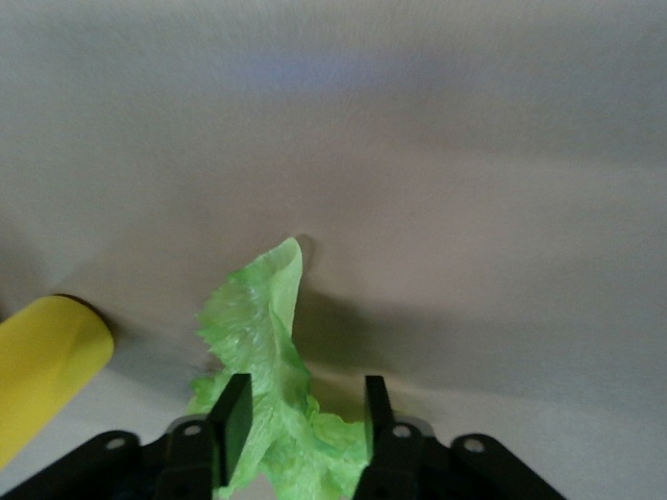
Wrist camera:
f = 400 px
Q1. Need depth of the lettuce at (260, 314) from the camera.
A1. 163 mm, roughly.

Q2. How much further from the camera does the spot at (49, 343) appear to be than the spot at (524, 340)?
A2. Depth difference is 27 mm.

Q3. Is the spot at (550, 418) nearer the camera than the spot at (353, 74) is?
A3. No

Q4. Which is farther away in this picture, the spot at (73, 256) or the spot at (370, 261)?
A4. The spot at (73, 256).

